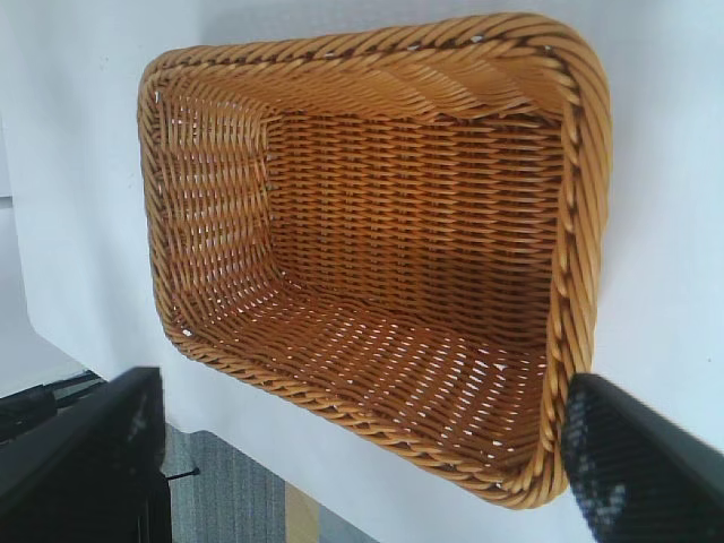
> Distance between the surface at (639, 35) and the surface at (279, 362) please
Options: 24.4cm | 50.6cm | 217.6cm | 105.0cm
24.4cm
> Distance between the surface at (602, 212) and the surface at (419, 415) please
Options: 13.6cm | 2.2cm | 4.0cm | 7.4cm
13.6cm
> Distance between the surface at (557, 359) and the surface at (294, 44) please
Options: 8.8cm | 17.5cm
17.5cm
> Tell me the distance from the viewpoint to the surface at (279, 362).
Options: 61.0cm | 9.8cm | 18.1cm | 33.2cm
33.2cm
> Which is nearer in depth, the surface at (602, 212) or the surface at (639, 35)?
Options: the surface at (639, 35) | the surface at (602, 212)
the surface at (602, 212)
